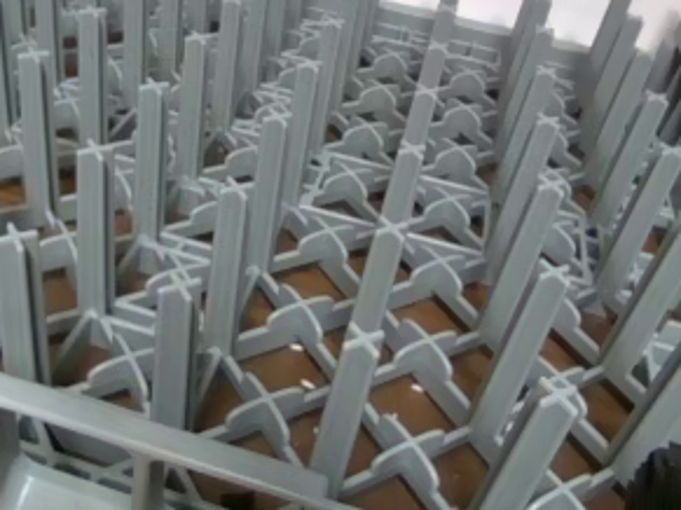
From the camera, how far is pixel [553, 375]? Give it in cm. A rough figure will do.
32 centimetres
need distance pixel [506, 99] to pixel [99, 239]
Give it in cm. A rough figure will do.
31 centimetres
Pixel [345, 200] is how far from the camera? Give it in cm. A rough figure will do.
39 centimetres
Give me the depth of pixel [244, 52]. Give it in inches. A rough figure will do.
18 inches
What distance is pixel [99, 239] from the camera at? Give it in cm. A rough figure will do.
28 centimetres
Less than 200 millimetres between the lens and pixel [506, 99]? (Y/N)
N
